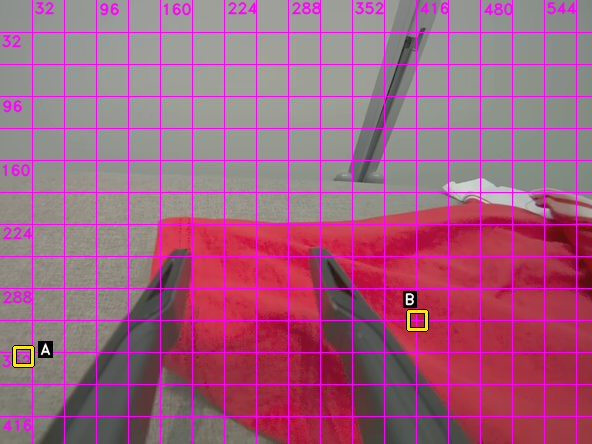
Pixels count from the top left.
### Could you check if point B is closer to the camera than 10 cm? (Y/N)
N

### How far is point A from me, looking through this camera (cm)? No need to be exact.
13 cm

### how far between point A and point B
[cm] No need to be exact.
20 cm

